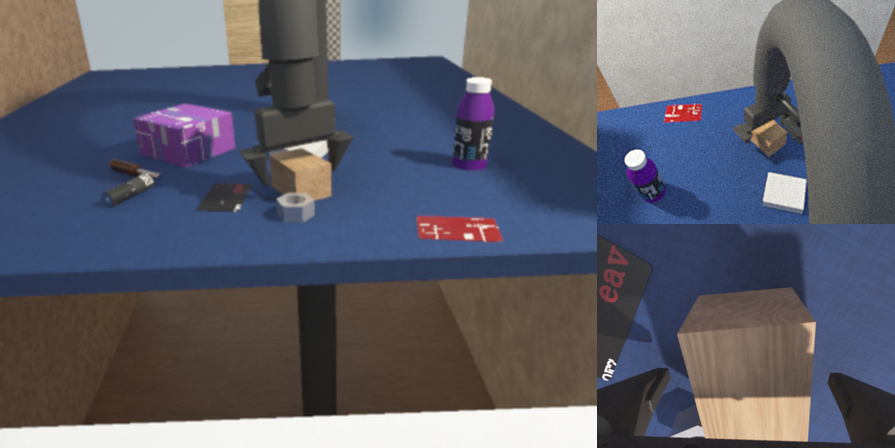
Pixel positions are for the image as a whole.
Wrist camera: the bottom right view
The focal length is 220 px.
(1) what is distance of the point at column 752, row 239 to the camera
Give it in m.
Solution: about 0.105 meters
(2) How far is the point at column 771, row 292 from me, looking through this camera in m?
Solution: about 0.112 meters
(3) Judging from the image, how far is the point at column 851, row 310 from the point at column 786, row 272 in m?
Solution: about 0.044 meters
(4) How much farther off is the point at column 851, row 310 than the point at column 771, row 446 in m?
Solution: about 0.051 meters
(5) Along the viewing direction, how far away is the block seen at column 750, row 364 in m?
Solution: about 0.085 meters
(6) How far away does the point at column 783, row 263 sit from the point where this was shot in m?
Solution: about 0.110 meters
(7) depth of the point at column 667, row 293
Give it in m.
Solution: about 0.117 meters
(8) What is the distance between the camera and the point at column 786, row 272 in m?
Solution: about 0.112 meters
